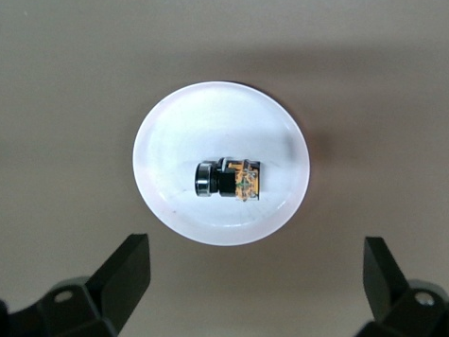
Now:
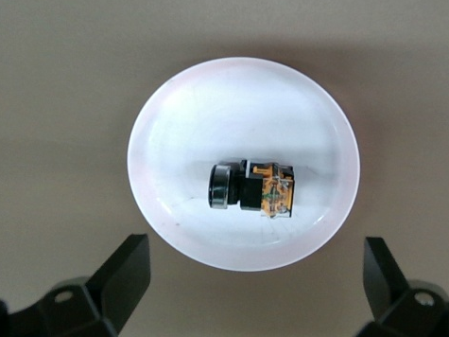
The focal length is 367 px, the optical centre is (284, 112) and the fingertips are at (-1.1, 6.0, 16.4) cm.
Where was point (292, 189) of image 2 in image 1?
[258, 178]
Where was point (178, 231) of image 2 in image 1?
[175, 217]
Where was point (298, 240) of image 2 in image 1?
[268, 220]
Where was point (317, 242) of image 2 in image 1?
[281, 220]
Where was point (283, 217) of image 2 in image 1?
[253, 200]
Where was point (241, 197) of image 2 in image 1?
[220, 186]
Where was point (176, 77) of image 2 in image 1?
[166, 98]
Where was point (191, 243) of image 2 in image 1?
[185, 226]
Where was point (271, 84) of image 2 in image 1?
[240, 101]
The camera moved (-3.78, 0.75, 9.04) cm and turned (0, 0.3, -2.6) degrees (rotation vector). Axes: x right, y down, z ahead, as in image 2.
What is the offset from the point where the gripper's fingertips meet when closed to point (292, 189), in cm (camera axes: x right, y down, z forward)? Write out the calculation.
Match in image 1: (258, 178)
Lens distortion: small
With the camera's turn undone = (258, 178) rotated by (0, -0.3, 2.6) degrees = (253, 177)
Shift in x = 253 - 292 = -39 px
Pixels from centre = 253 - 284 = -31 px
Depth = (focal length * move right - pixels from centre * move ahead) / shift = (367 * (-3.78) - (-31) * 9.04) / (-39) = (-1387.26 - (-280.24)) / (-39) = -1107.02 / (-39) = 28.4 cm
Right of the camera = (x - centre x) * depth / focal length = (292 - 284) * 28.4 / 367 = 0.6 cm
Down from the camera = (y - centre y) * depth / focal length = (189 - 112) * 28.4 / 367 = 6.0 cm
From the fingertips = (right, down, depth) - fingertips = (0.6, 6.0, 28.4) - (-1.1, 6.0, 16.4) = (1.7, 0.0, 12.0) cm
Between the fingers? no
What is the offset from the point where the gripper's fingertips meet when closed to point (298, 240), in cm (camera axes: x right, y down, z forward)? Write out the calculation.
Match in image 1: (268, 220)
Lens distortion: small
With the camera's turn undone = (268, 220) rotated by (0, -0.3, 2.6) degrees = (261, 219)
Shift in x = 261 - 298 = -37 px
Pixels from centre = 261 - 284 = -23 px
Depth = (focal length * move right - pixels from centre * move ahead) / shift = (367 * (-3.78) - (-23) * 9.04) / (-37) = (-1387.26 - (-207.92)) / (-37) = -1179.34 / (-37) = 31.9 cm
Right of the camera = (x - centre x) * depth / focal length = (298 - 284) * 31.9 / 367 = 1.2 cm
Down from the camera = (y - centre y) * depth / focal length = (240 - 112) * 31.9 / 367 = 11.1 cm
From the fingertips = (right, down, depth) - fingertips = (1.2, 11.1, 31.9) - (-1.1, 6.0, 16.4) = (2.3, 5.1, 15.5) cm
Between the fingers? no
